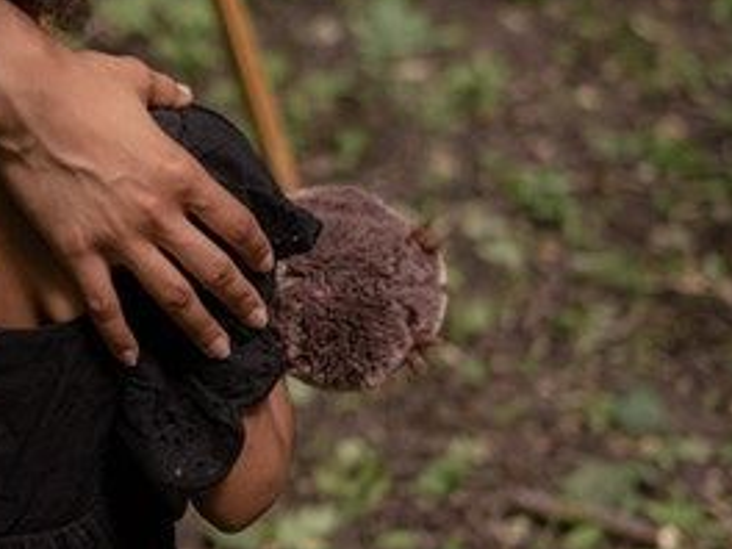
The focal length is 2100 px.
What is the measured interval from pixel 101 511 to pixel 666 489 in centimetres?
244

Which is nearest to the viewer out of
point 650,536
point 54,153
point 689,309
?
point 54,153

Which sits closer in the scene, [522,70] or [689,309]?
[689,309]

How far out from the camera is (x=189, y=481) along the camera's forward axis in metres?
1.94

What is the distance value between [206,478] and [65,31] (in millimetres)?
454

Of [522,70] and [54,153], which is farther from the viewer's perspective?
[522,70]

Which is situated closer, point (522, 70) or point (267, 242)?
point (267, 242)

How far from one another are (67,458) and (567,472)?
2506mm

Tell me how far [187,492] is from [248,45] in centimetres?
280

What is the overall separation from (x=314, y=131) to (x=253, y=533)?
71.8 inches

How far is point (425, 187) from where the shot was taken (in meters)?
5.48

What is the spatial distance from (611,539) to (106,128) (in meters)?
2.52

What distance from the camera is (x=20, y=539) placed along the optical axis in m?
1.99

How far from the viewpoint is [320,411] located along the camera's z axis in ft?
14.9

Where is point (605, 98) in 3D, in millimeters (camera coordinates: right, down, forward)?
(680, -502, 6072)

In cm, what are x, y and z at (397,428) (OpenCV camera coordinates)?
(7, 33, 451)

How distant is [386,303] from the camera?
6.89ft

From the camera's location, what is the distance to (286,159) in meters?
4.79

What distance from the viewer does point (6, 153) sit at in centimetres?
182

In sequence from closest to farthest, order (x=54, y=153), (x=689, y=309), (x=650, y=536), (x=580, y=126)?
1. (x=54, y=153)
2. (x=650, y=536)
3. (x=689, y=309)
4. (x=580, y=126)

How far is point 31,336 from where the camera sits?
75.5 inches

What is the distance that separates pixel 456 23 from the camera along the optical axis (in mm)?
6478

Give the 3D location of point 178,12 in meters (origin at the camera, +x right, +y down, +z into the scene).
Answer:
(-0.55, -0.76, 6.09)
